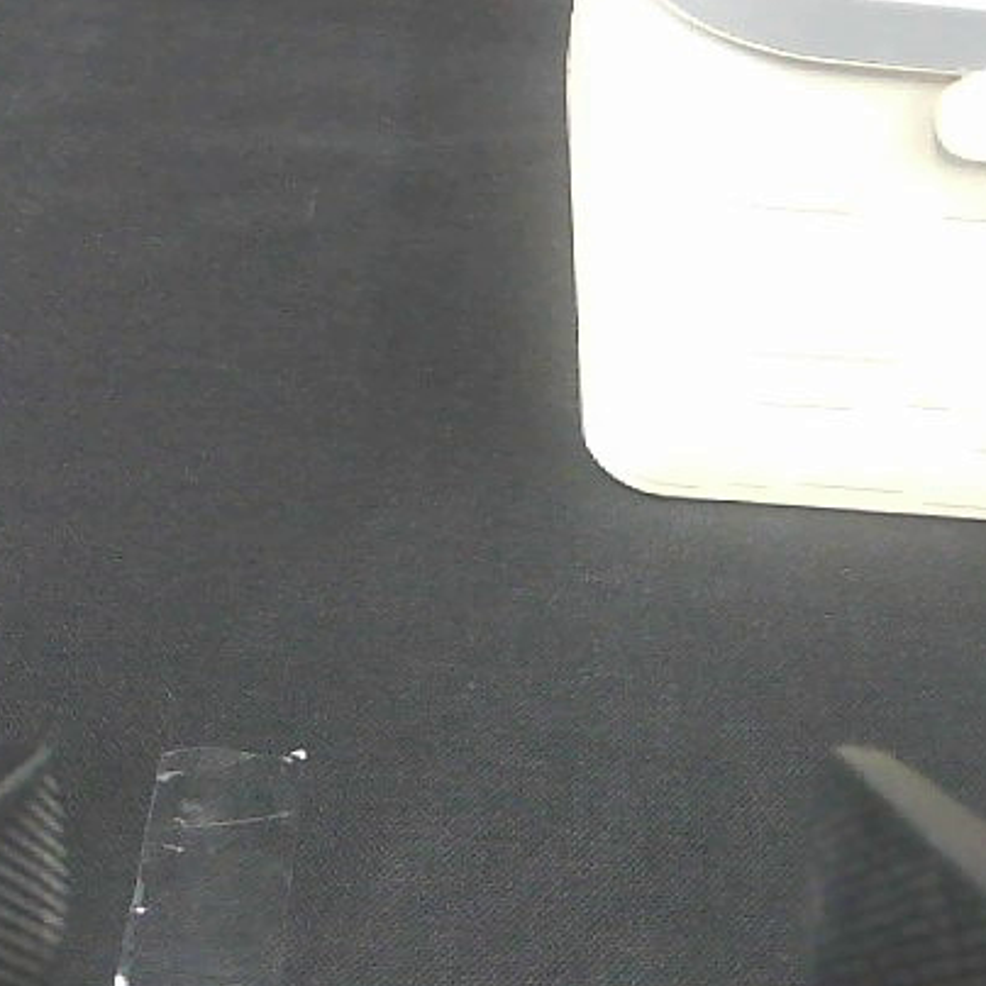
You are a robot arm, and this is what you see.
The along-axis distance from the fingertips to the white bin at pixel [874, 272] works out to 278 millimeters.
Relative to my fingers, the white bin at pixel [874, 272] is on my right.
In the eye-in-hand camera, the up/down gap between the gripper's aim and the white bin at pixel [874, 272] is 9 millimeters up.
